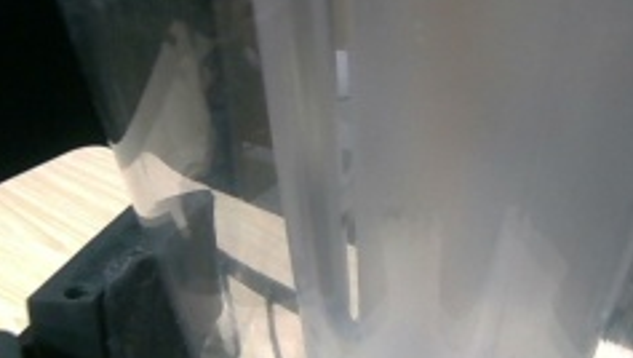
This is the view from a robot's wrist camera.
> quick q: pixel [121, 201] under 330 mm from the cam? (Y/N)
N.
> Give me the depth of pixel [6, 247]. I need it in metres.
~0.436 m.
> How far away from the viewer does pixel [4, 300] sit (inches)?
~15.2 in.
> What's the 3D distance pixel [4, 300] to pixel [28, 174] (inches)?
~6.7 in.
